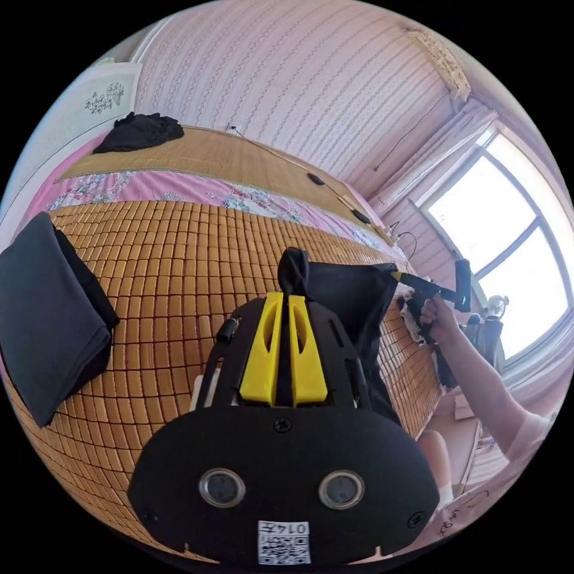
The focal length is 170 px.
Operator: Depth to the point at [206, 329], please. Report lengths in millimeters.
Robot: about 295 mm
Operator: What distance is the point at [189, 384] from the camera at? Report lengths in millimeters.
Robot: about 231 mm
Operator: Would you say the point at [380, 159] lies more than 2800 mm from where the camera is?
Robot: no
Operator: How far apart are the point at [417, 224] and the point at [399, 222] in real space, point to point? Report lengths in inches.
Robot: about 10.2 in
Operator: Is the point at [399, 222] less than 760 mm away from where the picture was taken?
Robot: no
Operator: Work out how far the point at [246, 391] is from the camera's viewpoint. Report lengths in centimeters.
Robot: about 6.1 cm
